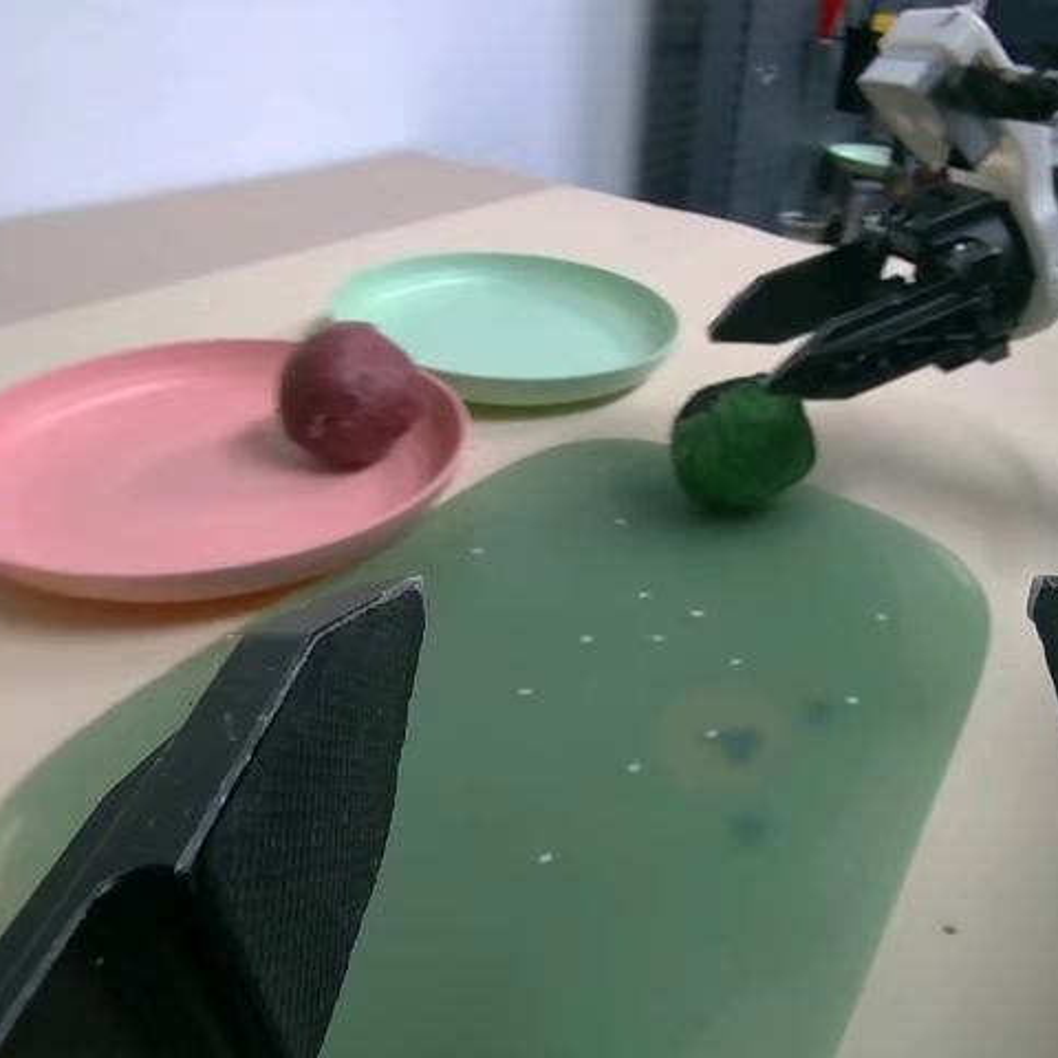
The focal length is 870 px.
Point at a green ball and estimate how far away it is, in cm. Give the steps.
Location: (741, 439)
Edge pixels: (675, 467), (807, 423)
Span in the image = √((807 - 675)² + (467 - 423)²) = 139 px
Physical span ≈ 5.4 cm
Depth = focal length × physical span / span in the image = 870 × 5.4 / 139 = 33.8 cm
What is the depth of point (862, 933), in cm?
21.0
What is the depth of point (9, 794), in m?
0.217
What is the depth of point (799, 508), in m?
0.370
